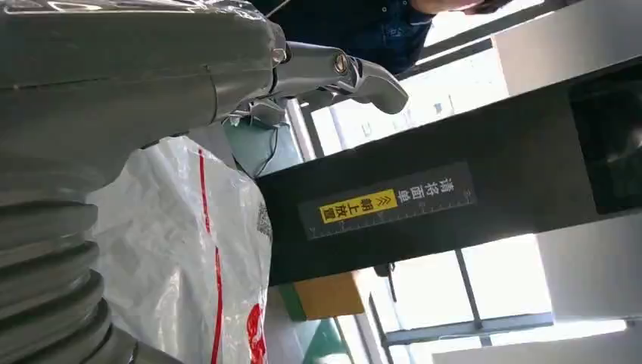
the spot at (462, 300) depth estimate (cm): 291.3
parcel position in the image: (182, 250)
